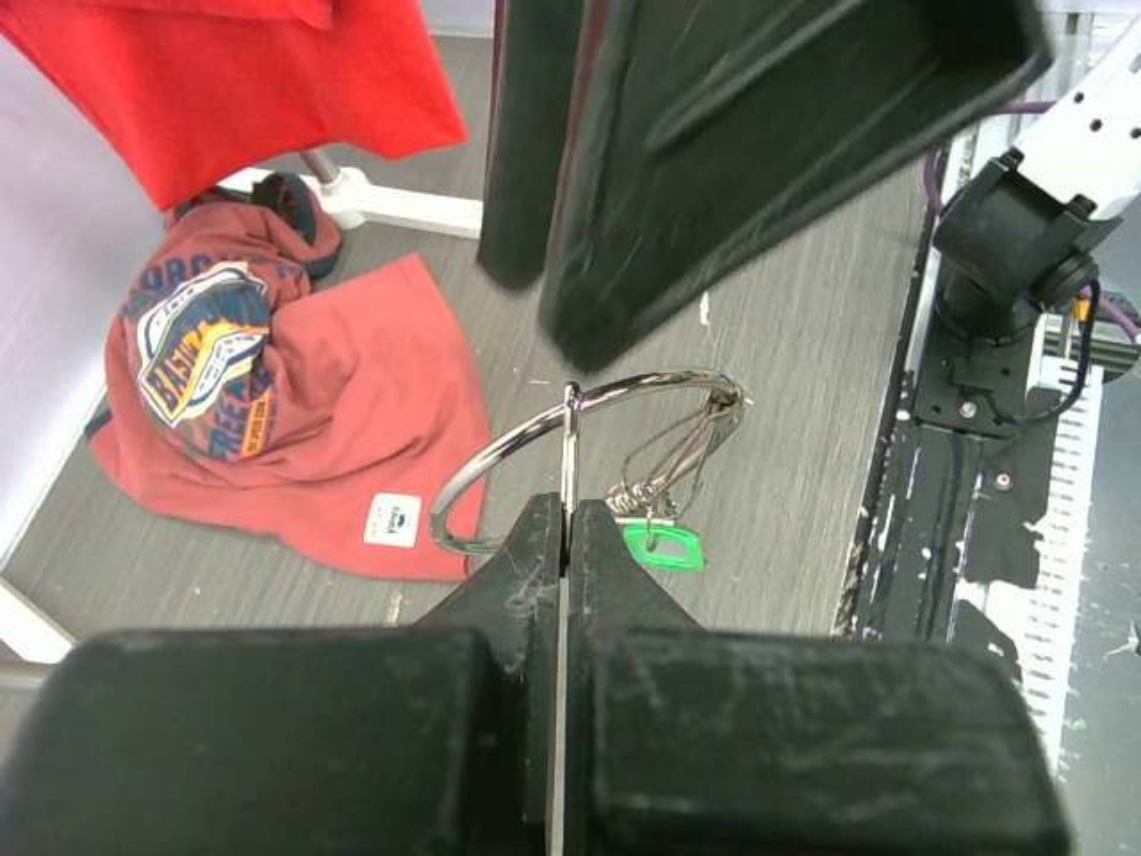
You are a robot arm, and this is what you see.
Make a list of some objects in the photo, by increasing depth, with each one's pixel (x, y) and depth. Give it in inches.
1. red cloth: [189, 102], 20.9 in
2. red cloth: [330, 423], 23.1 in
3. white metal rack: [346, 195], 26.4 in

